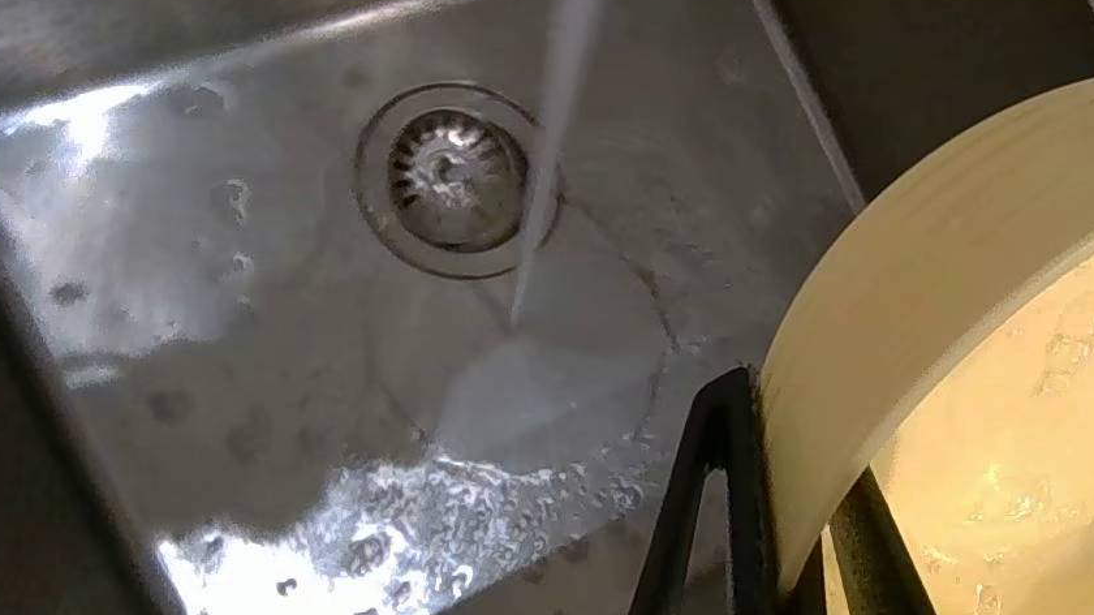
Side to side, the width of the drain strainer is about 9.6 cm.
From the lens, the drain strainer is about 49.9 cm away.
